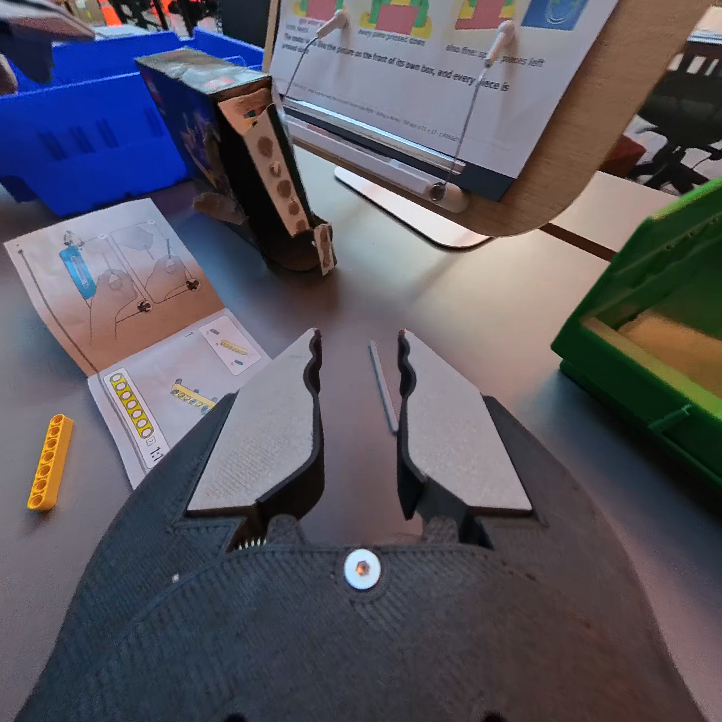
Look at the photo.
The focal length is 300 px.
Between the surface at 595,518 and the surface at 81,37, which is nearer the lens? the surface at 595,518
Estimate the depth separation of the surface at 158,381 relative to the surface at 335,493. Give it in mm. approximately 39mm
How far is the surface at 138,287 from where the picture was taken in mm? approximately 217mm
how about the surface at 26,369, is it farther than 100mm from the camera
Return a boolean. true
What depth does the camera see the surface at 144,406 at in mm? approximately 192mm
